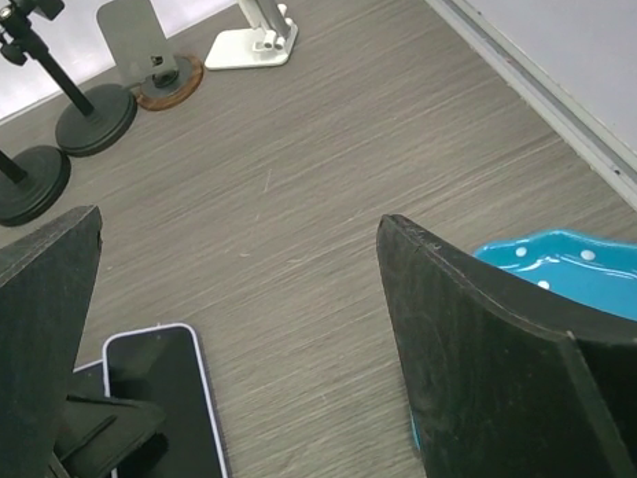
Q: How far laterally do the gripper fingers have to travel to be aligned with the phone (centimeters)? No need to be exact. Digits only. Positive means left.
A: 7
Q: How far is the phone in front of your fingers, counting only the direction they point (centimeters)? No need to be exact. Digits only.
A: 7
